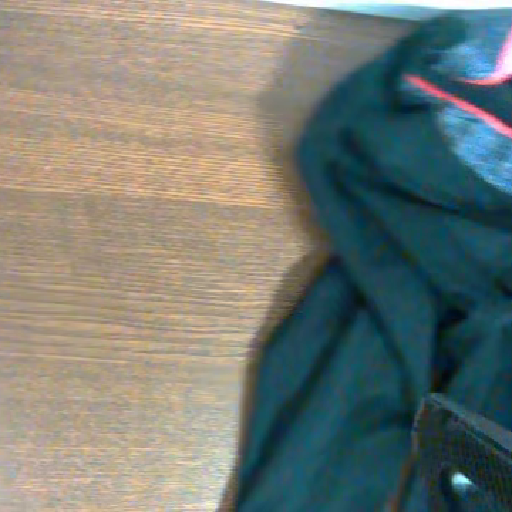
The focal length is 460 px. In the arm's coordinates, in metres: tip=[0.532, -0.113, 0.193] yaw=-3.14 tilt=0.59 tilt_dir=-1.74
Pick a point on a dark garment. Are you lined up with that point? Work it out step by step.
Dark garment: pixel (471, 150)
Where the gripper would land: (153, 349)
Offset right in the picture ~ 0.195 m
Offset up in the picture ~ 0.127 m
Picture right, in the arm's axes = (cos(yaw), sin(yaw)) = (cos(-3.14), sin(-3.14)) = (-1.000, -0.002)
Picture up, in the arm's axes = (-sin(yaw), cos(yaw)) = (0.002, -1.000)
Move = offset right * picture right + offset up * picture up = 0.195 * (-1.000, -0.002) + 0.127 * (0.002, -1.000) = (-0.195, -0.127) m
New position = tip + move = (0.532, -0.113) + (-0.195, -0.127) = (0.337, -0.240) m
Distance to move = sqrt((-0.195)**2 + (-0.127)**2) = 0.233 m
Lined up (within 0.02 m)? 0.233 >= 0.02, so no
